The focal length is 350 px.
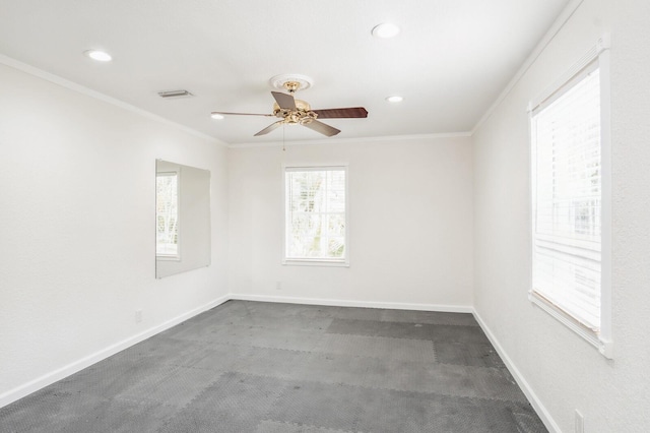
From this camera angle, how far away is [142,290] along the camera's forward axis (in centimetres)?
390

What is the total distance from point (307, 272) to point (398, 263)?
141 centimetres

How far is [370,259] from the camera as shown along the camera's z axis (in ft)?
17.2

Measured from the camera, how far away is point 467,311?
4.93 metres

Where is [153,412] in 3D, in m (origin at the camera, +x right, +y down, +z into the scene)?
(-1.21, 1.38, 2.48)

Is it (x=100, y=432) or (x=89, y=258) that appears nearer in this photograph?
(x=100, y=432)

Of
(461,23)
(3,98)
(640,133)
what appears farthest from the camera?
(3,98)

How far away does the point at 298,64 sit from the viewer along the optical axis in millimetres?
2672

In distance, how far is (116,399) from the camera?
2641 millimetres

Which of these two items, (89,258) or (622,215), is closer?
(622,215)

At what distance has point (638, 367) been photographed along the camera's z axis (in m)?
1.40

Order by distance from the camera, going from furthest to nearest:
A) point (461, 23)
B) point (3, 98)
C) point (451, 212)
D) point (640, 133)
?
point (451, 212), point (3, 98), point (461, 23), point (640, 133)

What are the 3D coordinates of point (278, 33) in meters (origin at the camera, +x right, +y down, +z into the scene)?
(-0.29, -1.16, 2.22)

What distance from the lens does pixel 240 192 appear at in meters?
5.71

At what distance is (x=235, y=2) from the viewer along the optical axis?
6.29 ft

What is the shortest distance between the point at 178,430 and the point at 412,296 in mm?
3620

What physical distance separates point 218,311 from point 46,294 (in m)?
2.37

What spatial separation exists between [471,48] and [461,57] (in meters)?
0.14

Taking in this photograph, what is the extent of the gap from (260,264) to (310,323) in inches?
61.2

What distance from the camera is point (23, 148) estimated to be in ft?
8.95

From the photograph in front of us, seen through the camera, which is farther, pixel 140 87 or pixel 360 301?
pixel 360 301

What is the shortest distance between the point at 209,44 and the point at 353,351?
9.87ft

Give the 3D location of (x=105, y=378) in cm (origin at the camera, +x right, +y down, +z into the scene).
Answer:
(-187, 138, 298)
